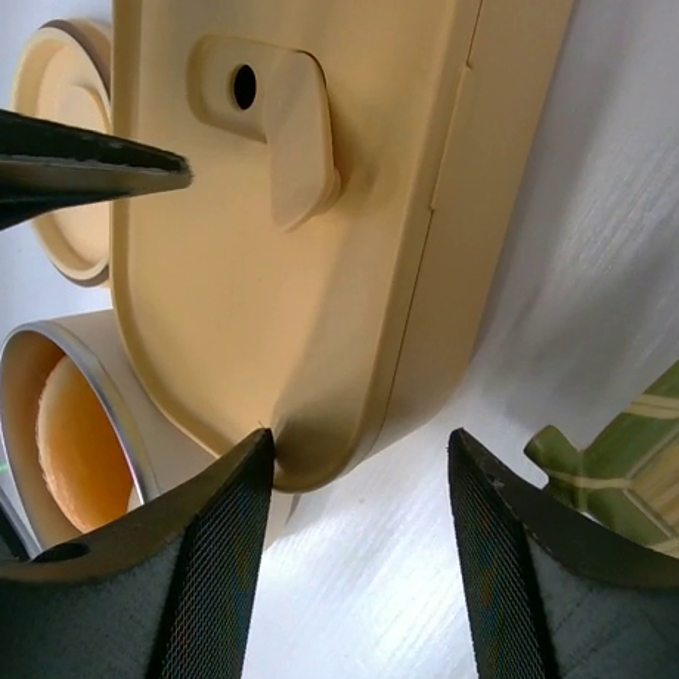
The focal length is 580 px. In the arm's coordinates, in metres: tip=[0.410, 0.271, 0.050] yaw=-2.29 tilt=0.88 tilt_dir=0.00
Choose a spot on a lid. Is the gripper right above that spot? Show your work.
Lid: at (64, 73)
Going straight down, the gripper lands at: (358, 437)
Offset right in the picture ≈ -0.184 m
Offset up in the picture ≈ 0.113 m
Picture right, in the arm's axes = (cos(yaw), sin(yaw)) = (cos(-2.29), sin(-2.29)) = (-0.659, -0.752)
Picture up, in the arm's axes = (-sin(yaw), cos(yaw)) = (0.752, -0.659)
Move = offset right × picture right + offset up × picture up = -0.184 × (-0.659, -0.752) + 0.113 × (0.752, -0.659) = (0.206, 0.064) m
Target = tip + move = (0.410, 0.271) + (0.206, 0.064) = (0.616, 0.335) m
Length of the move = √(0.206² + 0.064²) = 0.216 m
Lined up (within 0.02 m)? 0.216 ≥ 0.02, so no
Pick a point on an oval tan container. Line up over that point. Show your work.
Oval tan container: at (161, 456)
Going straight down, the gripper lands at: (358, 437)
Offset right in the picture ≈ -0.058 m
Offset up in the picture ≈ -0.015 m
Picture right, in the arm's axes = (cos(yaw), sin(yaw)) = (cos(-2.29), sin(-2.29)) = (-0.659, -0.752)
Picture up, in the arm's axes = (-sin(yaw), cos(yaw)) = (0.752, -0.659)
Move = offset right × picture right + offset up × picture up = -0.058 × (-0.659, -0.752) + (-0.015) × (0.752, -0.659) = (0.027, 0.054) m
Target = tip + move = (0.410, 0.271) + (0.027, 0.054) = (0.437, 0.325) m
Length of the move = √(0.027² + 0.054²) = 0.060 m
Already lined up (within 0.02 m)? 0.060 ≥ 0.02, so no
